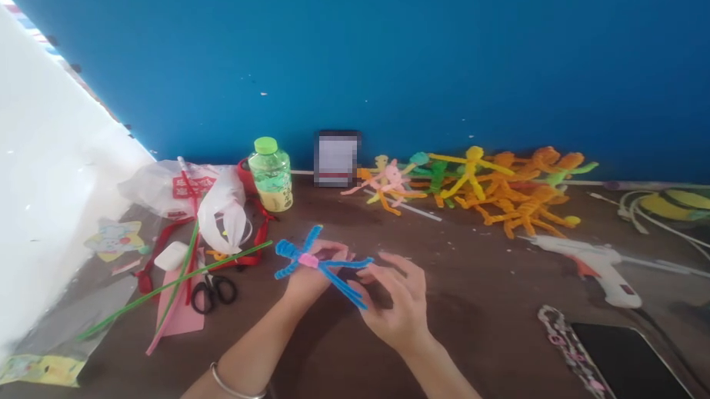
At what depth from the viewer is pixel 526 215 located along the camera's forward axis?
0.533 metres

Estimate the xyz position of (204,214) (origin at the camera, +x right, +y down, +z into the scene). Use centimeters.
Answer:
(-22.1, 3.5, 33.2)

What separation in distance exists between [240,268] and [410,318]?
0.814ft

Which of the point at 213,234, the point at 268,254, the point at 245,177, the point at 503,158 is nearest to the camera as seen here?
the point at 213,234

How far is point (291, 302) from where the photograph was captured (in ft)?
1.043

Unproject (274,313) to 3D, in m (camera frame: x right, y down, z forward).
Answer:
(-0.099, 0.184, 0.311)

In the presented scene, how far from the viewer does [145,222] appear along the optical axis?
0.367 m

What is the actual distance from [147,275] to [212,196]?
7.86 inches

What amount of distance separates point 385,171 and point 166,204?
1.369 ft

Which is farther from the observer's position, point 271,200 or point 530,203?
point 530,203

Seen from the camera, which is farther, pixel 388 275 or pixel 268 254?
pixel 268 254

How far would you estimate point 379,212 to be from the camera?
50.7cm

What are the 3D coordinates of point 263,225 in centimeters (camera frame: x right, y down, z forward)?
(-16.5, 6.6, 43.8)

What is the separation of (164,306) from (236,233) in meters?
0.164

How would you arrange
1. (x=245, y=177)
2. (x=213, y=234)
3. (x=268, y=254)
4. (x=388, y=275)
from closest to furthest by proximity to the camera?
(x=388, y=275)
(x=213, y=234)
(x=268, y=254)
(x=245, y=177)

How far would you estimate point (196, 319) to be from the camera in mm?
330

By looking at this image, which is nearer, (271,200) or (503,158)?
(271,200)

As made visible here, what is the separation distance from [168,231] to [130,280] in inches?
4.30

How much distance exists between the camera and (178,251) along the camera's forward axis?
36.9 cm

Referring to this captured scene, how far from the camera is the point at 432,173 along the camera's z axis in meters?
0.528

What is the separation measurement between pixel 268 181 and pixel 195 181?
180 mm

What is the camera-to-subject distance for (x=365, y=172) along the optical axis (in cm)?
49.9

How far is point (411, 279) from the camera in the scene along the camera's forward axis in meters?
0.310
